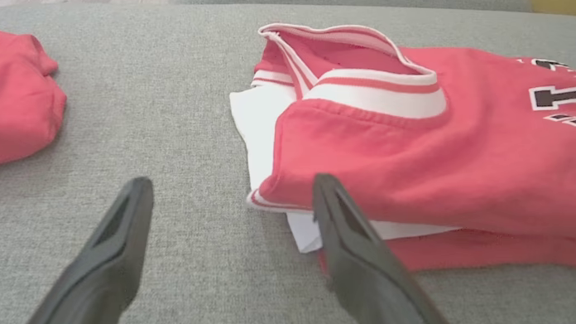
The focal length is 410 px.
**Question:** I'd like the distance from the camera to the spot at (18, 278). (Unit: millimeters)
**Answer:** 158 millimeters.

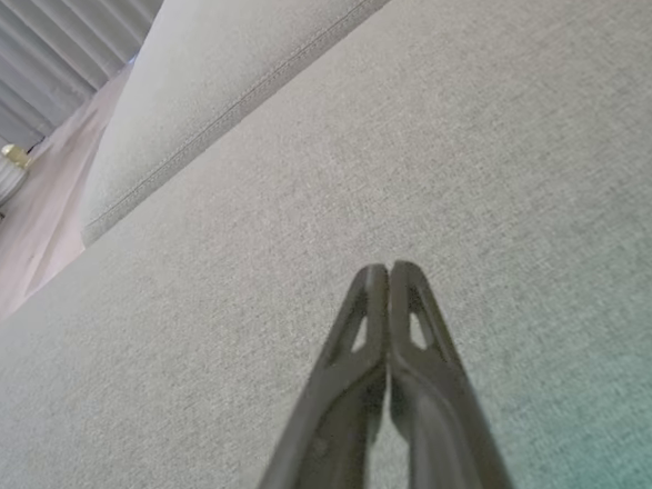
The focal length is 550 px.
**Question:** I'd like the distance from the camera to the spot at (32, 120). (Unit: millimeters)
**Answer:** 3880 millimeters.

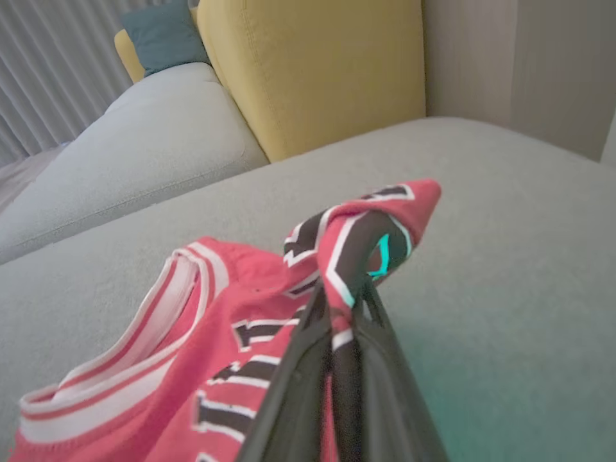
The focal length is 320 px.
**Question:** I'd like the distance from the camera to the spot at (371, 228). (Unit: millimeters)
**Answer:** 99 millimeters.

